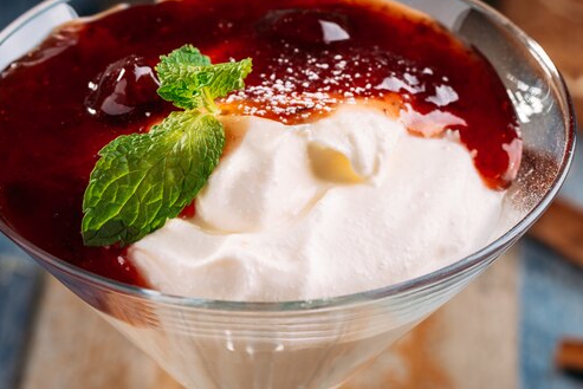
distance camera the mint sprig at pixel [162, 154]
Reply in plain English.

The distance between the lens and the mint sprig at pixel [162, 154] is 26.6 centimeters.

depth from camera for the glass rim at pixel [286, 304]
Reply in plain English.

Relative to the camera, the glass rim at pixel [286, 304] sits at a depth of 24.4 centimeters.

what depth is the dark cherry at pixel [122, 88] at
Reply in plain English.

The distance from the camera to the dark cherry at pixel [122, 88] is 27.8 centimeters.

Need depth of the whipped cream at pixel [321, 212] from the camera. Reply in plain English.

The whipped cream at pixel [321, 212] is at a depth of 26.3 centimeters.

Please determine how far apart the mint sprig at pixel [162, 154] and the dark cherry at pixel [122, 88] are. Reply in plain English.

The segment joining the mint sprig at pixel [162, 154] and the dark cherry at pixel [122, 88] has a length of 1.9 centimeters.

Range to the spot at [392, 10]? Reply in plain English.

Seen from the camera, the spot at [392, 10] lies at a depth of 31.3 centimeters.

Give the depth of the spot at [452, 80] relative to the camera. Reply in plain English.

The spot at [452, 80] lies at roughly 29.4 centimeters from the camera.

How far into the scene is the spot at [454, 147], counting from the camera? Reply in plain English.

The distance between the lens and the spot at [454, 147] is 27.9 centimeters.

